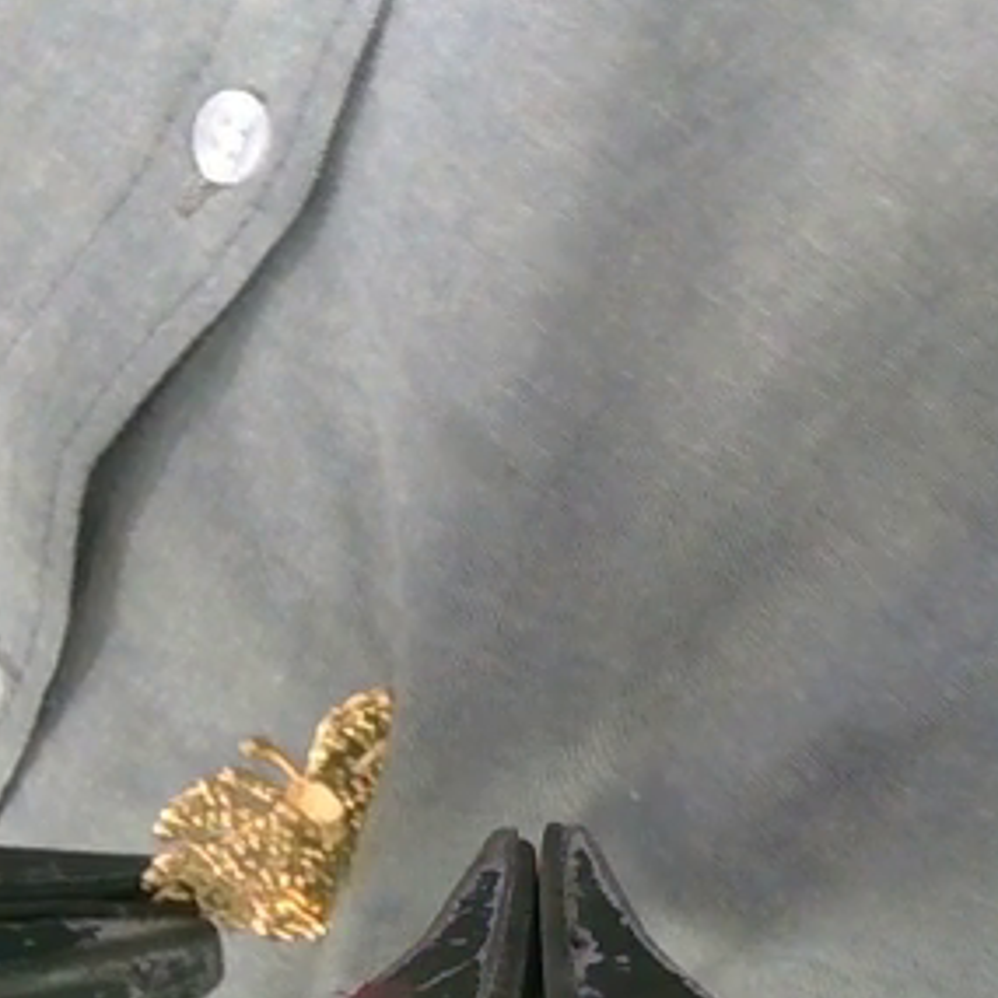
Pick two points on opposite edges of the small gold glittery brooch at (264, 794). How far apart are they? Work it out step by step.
Physical span ≈ 2.0 cm
Endpoints: (213, 777), (359, 826)
Span in the image = √((359 - 213)² + (826 - 777)²) = 154 px
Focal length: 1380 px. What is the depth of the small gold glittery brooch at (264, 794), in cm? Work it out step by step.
Distance = focal length · physical span / span in the image = 1380 · 2.0 / 154 = 17.9 cm
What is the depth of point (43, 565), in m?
0.193
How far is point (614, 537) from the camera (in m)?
0.162
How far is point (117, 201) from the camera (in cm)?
18.4
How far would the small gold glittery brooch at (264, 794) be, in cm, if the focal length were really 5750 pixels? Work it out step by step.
Distance = focal length · physical span / span in the image = 5750 · 2.0 / 154 = 74.7 cm
